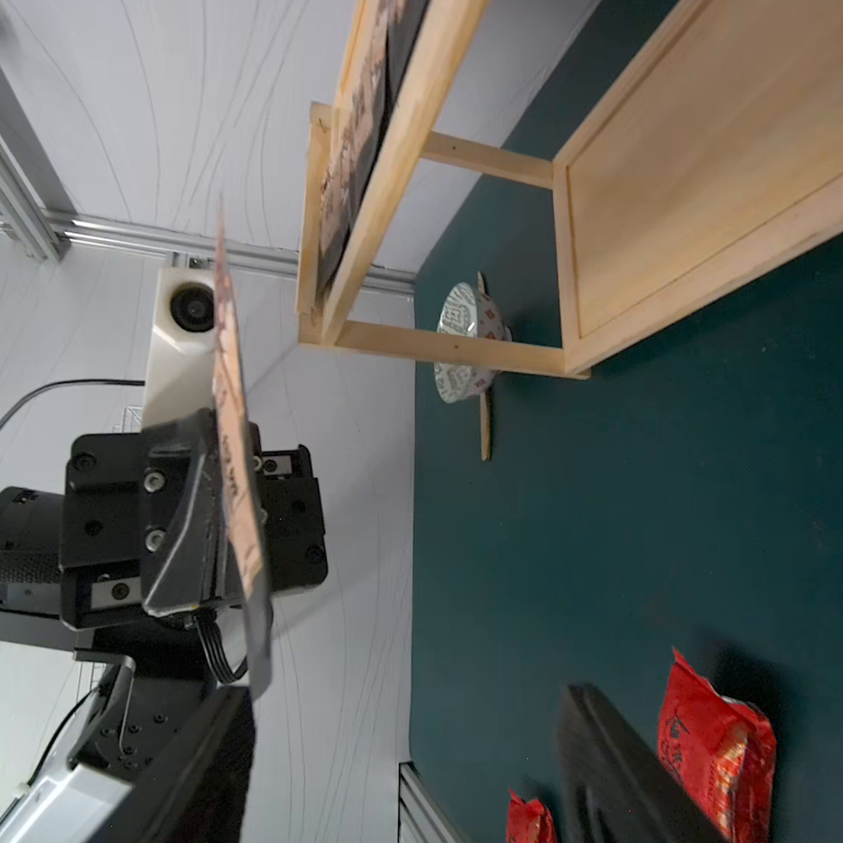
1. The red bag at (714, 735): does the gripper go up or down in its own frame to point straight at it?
down
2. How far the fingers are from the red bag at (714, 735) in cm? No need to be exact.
24
